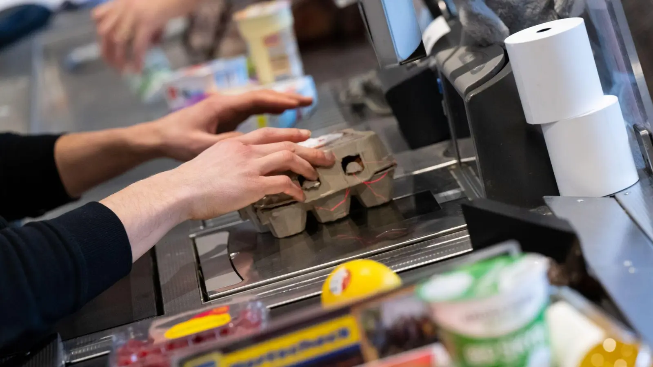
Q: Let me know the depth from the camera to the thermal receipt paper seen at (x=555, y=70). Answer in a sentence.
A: The thermal receipt paper seen at (x=555, y=70) sits 34.6 inches from the camera.
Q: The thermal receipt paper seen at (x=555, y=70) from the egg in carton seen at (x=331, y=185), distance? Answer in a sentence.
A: The distance separating the thermal receipt paper seen at (x=555, y=70) and the egg in carton seen at (x=331, y=185) is roughly 10.0 inches.
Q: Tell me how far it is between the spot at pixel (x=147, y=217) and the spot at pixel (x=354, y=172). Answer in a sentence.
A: The Euclidean distance from the spot at pixel (x=147, y=217) to the spot at pixel (x=354, y=172) measures 8.4 inches.
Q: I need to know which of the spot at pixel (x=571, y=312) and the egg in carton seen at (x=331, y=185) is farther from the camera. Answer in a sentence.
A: Of the two, the spot at pixel (x=571, y=312) and the egg in carton seen at (x=331, y=185), the farther is the egg in carton seen at (x=331, y=185).
